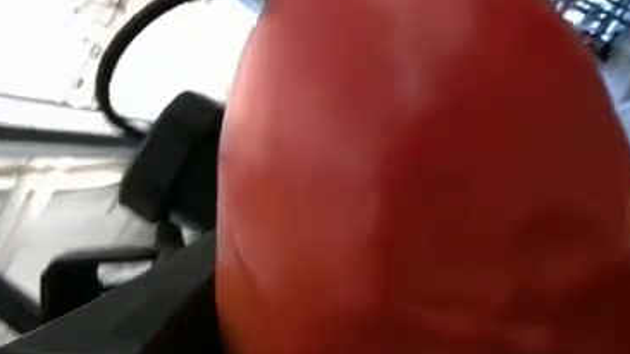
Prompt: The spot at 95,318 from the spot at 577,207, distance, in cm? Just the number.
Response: 5.7

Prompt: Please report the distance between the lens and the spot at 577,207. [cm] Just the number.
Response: 6.2

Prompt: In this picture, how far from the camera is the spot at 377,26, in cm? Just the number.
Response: 6.5

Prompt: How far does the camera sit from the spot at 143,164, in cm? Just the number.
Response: 23.5

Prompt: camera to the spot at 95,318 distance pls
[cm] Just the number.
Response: 6.7

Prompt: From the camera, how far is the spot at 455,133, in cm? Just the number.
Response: 6.1

